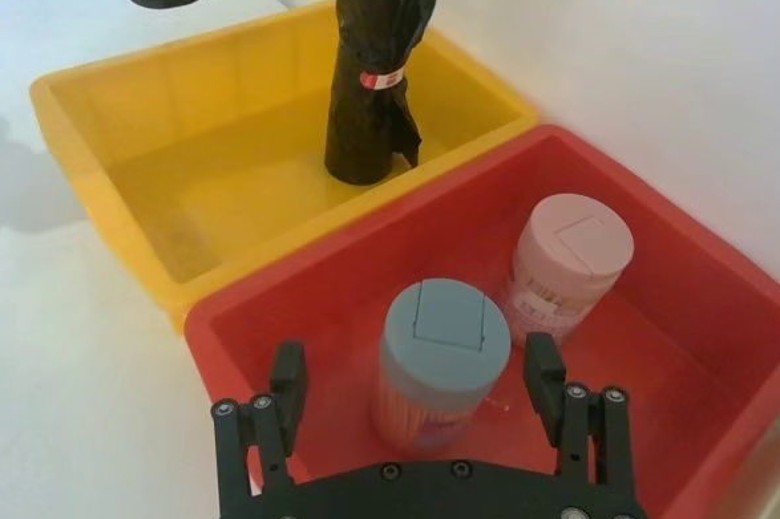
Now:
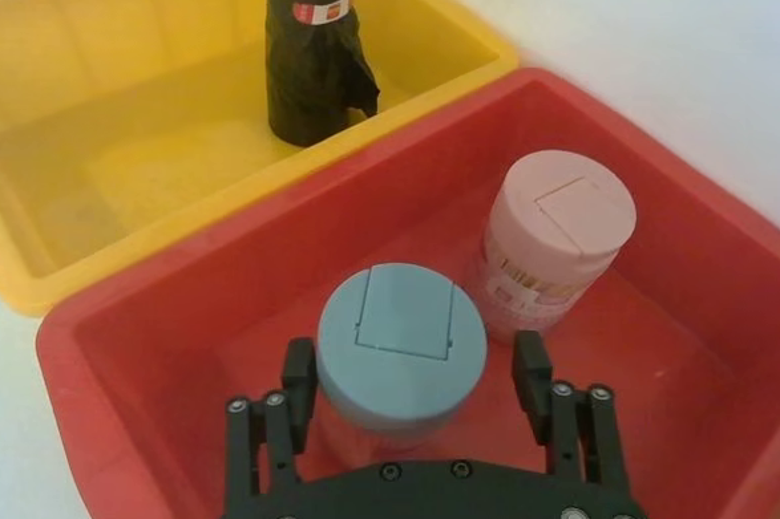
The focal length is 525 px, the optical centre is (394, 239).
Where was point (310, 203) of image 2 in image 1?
[378, 232]
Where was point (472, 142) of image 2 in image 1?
[500, 185]
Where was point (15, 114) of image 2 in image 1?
[118, 154]
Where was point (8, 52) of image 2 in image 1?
[122, 104]
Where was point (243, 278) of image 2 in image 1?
[323, 290]
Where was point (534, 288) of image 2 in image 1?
[554, 302]
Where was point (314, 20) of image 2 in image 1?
[376, 86]
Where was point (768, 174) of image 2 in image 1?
[739, 215]
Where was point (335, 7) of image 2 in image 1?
[393, 76]
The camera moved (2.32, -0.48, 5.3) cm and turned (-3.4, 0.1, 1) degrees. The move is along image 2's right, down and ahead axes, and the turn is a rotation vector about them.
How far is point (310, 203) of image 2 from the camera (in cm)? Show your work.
Match in image 1: (378, 232)
Lens distortion: small
With the camera's turn undone = (378, 232) rotated by (3.4, -0.1, -1) degrees = (377, 201)
Disparity in x = 377 − 310 = 67 px
Pixels from centre = 377 − 394 = -17 px
Depth = (focal length × move right − pixels from centre × move ahead) / disparity = (525 × 2.32 − (-17) × 5.3) / 67 = (1218 − (-90.1)) / 67 = 1308.1 / 67 = 19.5 cm
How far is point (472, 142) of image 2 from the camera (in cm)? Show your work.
Match in image 1: (500, 185)
Lens distortion: small
With the camera's turn undone = (500, 185) rotated by (3.4, -0.1, -1) degrees = (499, 151)
Disparity in x = 499 − 472 = 27 px
Pixels from centre = 499 − 394 = 105 px
Depth = (focal length × move right − pixels from centre × move ahead) / disparity = (525 × 2.32 − 105 × 5.3) / 27 = (1218 − 556.5) / 27 = 661.5 / 27 = 24.5 cm
